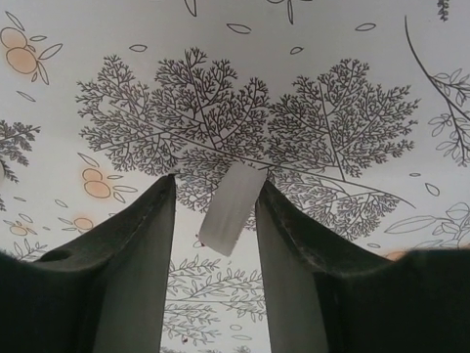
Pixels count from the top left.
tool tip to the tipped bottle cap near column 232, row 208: 0.6 inches
